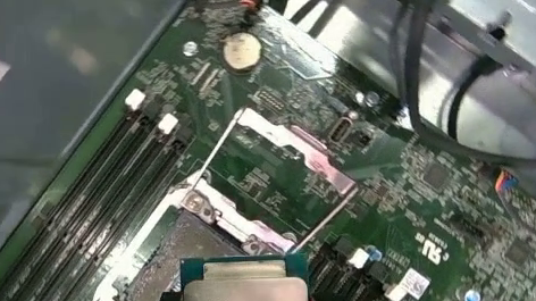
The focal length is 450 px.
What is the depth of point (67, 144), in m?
0.230
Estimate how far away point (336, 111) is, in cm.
24.1
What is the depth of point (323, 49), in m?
0.243
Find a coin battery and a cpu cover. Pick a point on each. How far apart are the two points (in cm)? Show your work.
Coin battery: at (240, 49), depth: about 23.7 cm
Cpu cover: at (315, 161), depth: about 23.7 cm
Offset in the image plane: about 7.1 cm
Depth offset = 23.7 - 23.7 = 0.0 cm
Total distance = sqrt(offset in the image plane^2 + depth offset^2) = sqrt(7.1^2 + 0.0^2) = 7.1 cm
